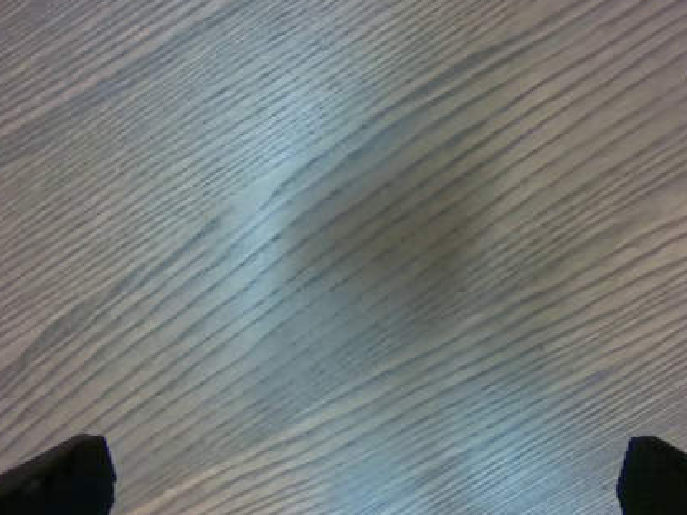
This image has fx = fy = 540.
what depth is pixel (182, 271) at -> Approximately 296 millimetres.
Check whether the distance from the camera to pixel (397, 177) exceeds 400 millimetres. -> No.
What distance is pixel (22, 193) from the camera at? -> Approximately 291 millimetres.
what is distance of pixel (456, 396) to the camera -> Approximately 306 millimetres.
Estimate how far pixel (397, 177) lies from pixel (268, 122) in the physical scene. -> Approximately 73 millimetres.
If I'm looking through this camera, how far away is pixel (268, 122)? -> Approximately 283 millimetres.
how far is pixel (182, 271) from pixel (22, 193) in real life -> Approximately 94 millimetres.
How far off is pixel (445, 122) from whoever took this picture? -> Approximately 281 millimetres.
